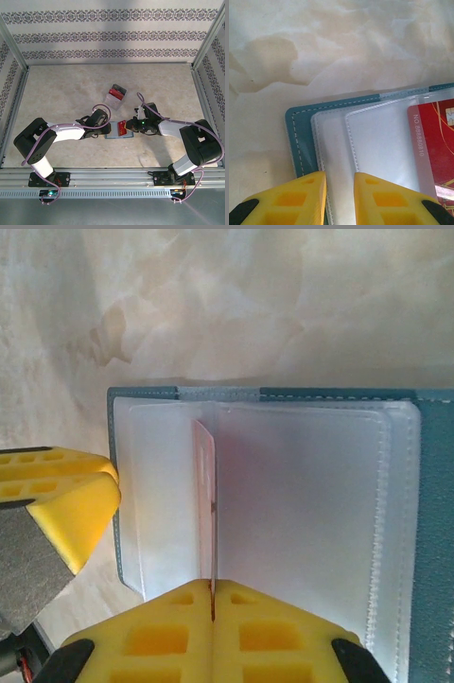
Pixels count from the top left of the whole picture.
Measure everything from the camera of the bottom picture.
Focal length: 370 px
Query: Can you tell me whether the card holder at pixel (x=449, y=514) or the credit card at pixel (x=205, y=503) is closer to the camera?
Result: card holder
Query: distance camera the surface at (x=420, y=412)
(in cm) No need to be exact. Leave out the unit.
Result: 8
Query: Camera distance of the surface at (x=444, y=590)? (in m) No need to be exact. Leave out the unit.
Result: 0.08
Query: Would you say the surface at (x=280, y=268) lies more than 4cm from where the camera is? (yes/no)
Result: yes
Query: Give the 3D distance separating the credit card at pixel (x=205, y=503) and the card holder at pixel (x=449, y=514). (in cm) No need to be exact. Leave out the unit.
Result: 8
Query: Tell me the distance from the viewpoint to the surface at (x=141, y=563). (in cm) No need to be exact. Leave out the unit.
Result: 18
